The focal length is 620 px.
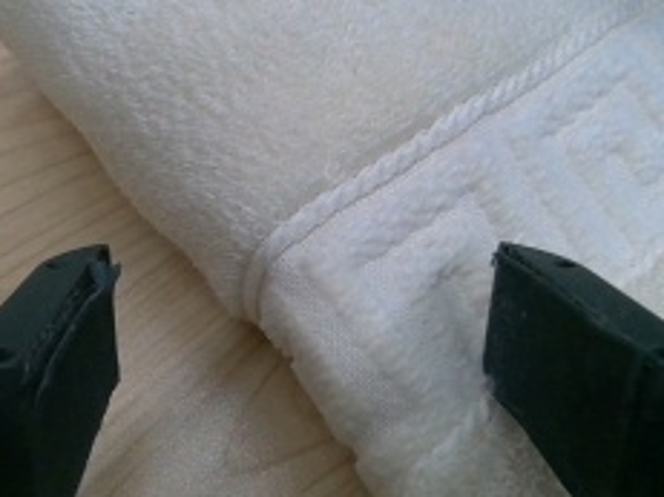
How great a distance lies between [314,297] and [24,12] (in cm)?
9.1

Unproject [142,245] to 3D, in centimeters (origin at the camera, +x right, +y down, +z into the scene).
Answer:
(-4.6, -0.1, 14.5)

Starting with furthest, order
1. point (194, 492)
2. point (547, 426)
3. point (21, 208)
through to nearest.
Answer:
point (21, 208) → point (194, 492) → point (547, 426)

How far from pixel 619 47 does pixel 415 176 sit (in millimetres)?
86

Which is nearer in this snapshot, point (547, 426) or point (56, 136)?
point (547, 426)

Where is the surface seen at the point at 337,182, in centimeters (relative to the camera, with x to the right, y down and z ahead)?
(0.1, -1.0, 10.0)

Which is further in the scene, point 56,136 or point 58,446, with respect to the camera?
point 56,136

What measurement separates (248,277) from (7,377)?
0.045m

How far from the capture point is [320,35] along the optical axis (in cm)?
12.9

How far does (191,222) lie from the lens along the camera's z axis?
12.1 cm

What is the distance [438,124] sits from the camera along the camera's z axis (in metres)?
0.113

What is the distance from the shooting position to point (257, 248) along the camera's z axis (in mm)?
97

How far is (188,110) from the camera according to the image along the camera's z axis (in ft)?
0.394

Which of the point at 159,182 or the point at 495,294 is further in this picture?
the point at 159,182

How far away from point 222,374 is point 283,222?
5.1cm

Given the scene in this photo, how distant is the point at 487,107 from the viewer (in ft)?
0.411

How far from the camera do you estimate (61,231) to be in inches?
5.59

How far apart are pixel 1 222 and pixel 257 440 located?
3.14 inches

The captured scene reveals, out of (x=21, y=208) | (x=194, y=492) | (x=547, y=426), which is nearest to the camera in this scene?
(x=547, y=426)

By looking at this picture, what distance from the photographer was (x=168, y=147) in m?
0.120

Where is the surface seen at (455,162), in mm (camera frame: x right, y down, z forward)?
(21, -15, 114)

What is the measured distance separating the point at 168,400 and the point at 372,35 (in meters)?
0.088

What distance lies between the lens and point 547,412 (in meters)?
0.088
